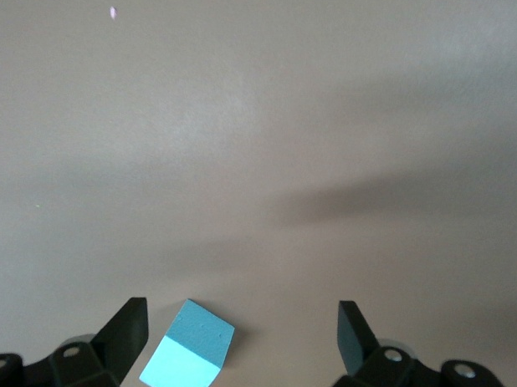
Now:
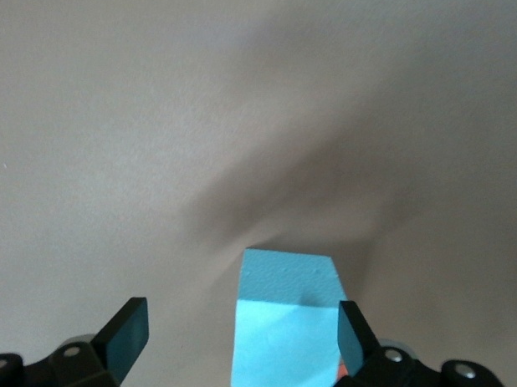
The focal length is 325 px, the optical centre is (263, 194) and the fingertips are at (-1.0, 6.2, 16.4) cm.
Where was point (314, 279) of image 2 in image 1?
[214, 340]
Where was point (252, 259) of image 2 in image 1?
[187, 309]
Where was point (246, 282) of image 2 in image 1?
[175, 325]
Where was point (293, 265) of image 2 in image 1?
[208, 324]
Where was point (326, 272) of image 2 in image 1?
[225, 338]
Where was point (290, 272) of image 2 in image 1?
[204, 329]
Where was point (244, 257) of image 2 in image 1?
[183, 306]
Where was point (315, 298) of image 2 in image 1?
[207, 353]
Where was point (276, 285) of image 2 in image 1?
[191, 335]
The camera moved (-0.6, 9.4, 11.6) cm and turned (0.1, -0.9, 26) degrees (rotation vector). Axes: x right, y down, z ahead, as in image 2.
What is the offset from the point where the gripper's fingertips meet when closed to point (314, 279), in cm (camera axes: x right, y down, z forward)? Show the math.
Same point in image 1: (214, 340)
Lens distortion: small
With the camera's turn undone = (214, 340) rotated by (-0.1, 0.9, -26) degrees = (288, 346)
Shift in y = 346 - 279 = 67 px
Pixels from centre = 346 - 194 = 152 px
Depth = (focal length · move down - pixels from centre · move ahead) / shift = (325 · 9.4 - 152 · 11.6) / 67 = (3055 - 1763.2) / 67 = 1291.8 / 67 = 19.3 cm
Right of the camera = (x - centre x) · depth / focal length = (314 - 263) · 19.3 / 325 = 3.0 cm
Down from the camera = (y - centre y) · depth / focal length = (279 - 194) · 19.3 / 325 = 5.0 cm
From the fingertips = (right, down, depth) - fingertips = (3.0, 5.0, 19.3) - (-1.0, 6.2, 16.4) = (4.0, -1.2, 2.9) cm
Between the fingers? no
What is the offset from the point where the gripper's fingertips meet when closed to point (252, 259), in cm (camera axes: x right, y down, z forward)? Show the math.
Same point in image 1: (187, 309)
Lens distortion: small
With the camera's turn undone = (187, 309) rotated by (-0.1, 0.9, -26) degrees = (250, 330)
Shift in y = 330 - 259 = 71 px
Pixels from centre = 330 - 194 = 136 px
Depth = (focal length · move down - pixels from centre · move ahead) / shift = (325 · 9.4 - 136 · 11.6) / 71 = (3055 - 1577.6) / 71 = 1477.4 / 71 = 20.8 cm
Right of the camera = (x - centre x) · depth / focal length = (252 - 263) · 20.8 / 325 = -0.7 cm
Down from the camera = (y - centre y) · depth / focal length = (259 - 194) · 20.8 / 325 = 4.2 cm
From the fingertips = (right, down, depth) - fingertips = (-0.7, 4.2, 20.8) - (-1.0, 6.2, 16.4) = (0.3, -2.0, 4.4) cm
Between the fingers? no
